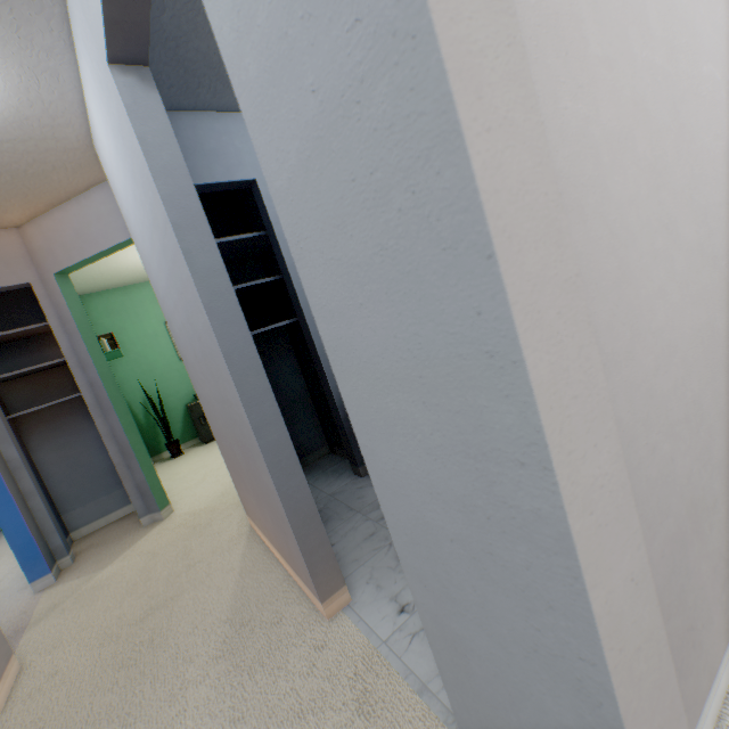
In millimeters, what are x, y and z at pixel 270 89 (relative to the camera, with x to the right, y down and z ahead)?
(-124, -363, 481)

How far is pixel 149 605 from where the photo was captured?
76.5 inches

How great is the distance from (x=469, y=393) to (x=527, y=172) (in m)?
0.21

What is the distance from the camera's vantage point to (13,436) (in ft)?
8.79

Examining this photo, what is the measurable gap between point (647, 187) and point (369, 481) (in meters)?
2.16

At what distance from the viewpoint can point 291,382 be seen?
3115 millimetres

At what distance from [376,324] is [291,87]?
1.00ft

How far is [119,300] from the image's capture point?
5.14 meters

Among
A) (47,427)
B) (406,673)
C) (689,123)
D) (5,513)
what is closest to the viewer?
(689,123)

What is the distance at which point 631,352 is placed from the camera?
69cm

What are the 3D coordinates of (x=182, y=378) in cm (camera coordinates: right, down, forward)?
(-275, 22, 552)

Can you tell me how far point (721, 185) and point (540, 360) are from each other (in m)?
1.21

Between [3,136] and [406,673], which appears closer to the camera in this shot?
[406,673]

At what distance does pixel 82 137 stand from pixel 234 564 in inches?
99.3

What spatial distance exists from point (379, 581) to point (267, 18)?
5.80 ft

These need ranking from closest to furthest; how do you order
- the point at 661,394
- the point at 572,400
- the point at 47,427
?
the point at 572,400 < the point at 661,394 < the point at 47,427

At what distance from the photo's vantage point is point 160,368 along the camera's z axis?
5371 millimetres

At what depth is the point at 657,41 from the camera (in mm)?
833

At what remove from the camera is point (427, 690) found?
3.54ft

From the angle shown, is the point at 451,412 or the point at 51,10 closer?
the point at 451,412

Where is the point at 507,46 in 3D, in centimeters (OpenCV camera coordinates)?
(13, -28, 32)

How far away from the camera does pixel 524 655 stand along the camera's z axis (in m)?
0.47
